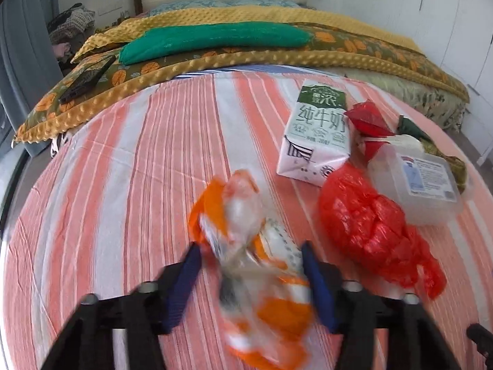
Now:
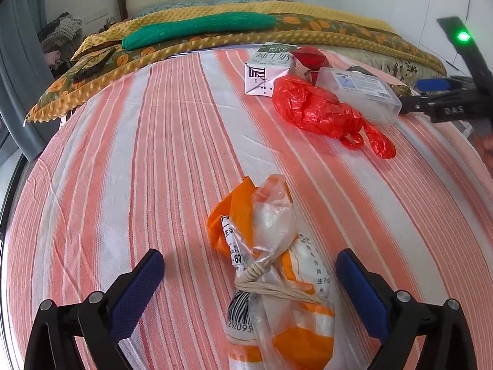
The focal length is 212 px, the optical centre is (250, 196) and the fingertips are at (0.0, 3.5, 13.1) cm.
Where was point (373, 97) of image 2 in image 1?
[439, 202]
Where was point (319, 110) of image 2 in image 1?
[385, 252]
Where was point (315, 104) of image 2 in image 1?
[383, 240]
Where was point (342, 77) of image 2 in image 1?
[409, 166]
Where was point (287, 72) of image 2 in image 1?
[344, 161]
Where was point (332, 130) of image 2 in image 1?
[393, 276]
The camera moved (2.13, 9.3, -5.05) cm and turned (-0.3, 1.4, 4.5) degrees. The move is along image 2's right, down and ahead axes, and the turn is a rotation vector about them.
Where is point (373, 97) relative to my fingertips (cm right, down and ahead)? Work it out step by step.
In image 1: (439, 202)
Lens distortion: too large to triangulate
Depth ≈ 17.1 cm
Right of the camera ≈ 12.4 cm
Down from the camera ≈ -10.0 cm
From the fingertips = (right, down, depth) - fingertips = (12.4, -10.0, 17.1) - (0.0, 3.5, 13.1) = (12.4, -13.5, 4.0) cm
Between the fingers? no
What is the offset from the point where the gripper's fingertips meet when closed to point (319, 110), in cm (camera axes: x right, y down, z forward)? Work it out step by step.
In image 1: (385, 252)
Lens distortion: too large to triangulate
Depth ≈ 15.3 cm
Right of the camera ≈ 5.5 cm
Down from the camera ≈ -6.8 cm
From the fingertips = (right, down, depth) - fingertips = (5.5, -6.8, 15.3) - (0.0, 3.5, 13.1) = (5.5, -10.3, 2.2) cm
Between the fingers? no
